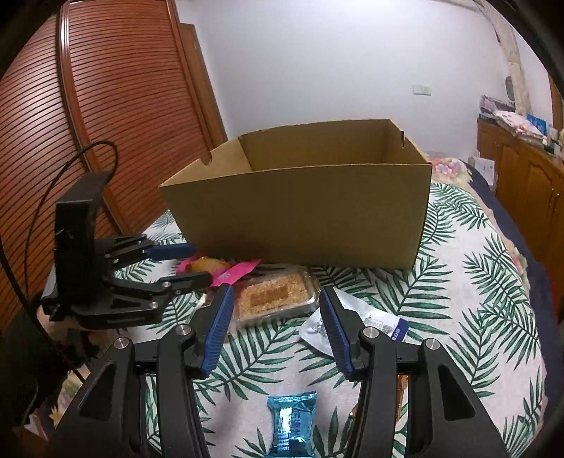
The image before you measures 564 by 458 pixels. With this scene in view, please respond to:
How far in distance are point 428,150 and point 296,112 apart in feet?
4.283

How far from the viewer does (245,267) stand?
0.741 ft

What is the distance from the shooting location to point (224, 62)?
162.4cm

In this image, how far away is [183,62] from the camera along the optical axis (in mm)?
846

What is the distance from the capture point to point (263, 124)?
1.967 metres

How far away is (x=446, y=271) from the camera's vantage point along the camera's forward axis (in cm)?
18.7

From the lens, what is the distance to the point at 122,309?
12.9 centimetres

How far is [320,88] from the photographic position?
61.79 inches

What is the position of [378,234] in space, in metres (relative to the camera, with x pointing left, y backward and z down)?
(-0.099, -0.194, 0.000)

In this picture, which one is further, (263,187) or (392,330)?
(263,187)

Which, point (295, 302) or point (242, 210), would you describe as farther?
point (242, 210)

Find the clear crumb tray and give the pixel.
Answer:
(273,294)

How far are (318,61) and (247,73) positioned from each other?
68.7 cm

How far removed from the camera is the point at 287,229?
22.6cm

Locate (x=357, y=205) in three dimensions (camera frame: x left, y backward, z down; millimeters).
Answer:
(-73, -181, -25)

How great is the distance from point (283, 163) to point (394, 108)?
1719 mm

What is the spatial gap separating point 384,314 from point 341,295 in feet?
0.148

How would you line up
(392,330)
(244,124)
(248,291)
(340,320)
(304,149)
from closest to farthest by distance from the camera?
(340,320)
(392,330)
(248,291)
(304,149)
(244,124)
